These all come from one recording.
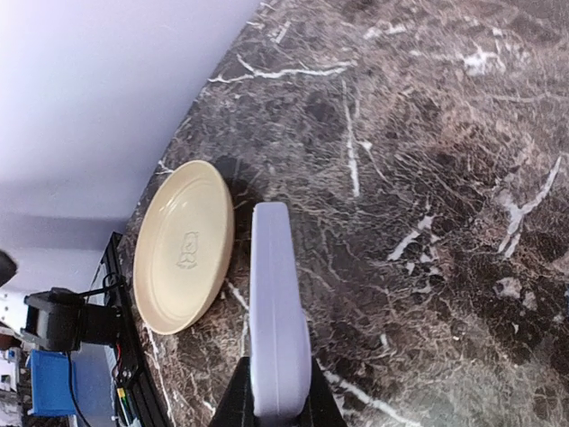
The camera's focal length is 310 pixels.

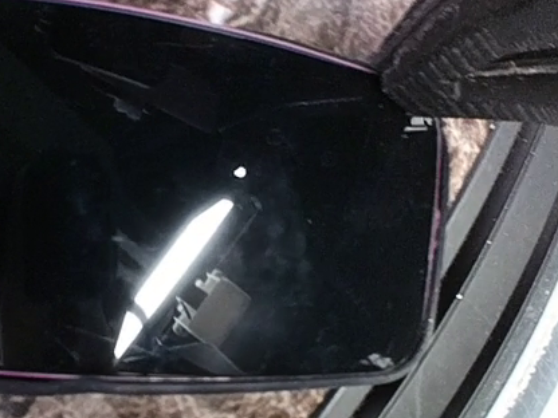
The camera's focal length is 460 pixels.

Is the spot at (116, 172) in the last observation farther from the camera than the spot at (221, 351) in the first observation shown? Nope.
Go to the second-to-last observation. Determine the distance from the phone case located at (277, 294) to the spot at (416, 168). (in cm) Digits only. 16.0
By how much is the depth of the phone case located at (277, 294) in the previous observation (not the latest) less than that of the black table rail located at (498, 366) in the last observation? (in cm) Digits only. 5.9
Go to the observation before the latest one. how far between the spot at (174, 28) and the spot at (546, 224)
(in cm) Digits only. 55.6
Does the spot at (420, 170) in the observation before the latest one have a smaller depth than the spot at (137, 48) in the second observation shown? Nope.
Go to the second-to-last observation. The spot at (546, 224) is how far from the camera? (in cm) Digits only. 13.0
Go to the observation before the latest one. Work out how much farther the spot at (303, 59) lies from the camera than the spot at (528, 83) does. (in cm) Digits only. 16.4
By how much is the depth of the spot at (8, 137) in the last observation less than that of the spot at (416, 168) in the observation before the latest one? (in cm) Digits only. 12.5
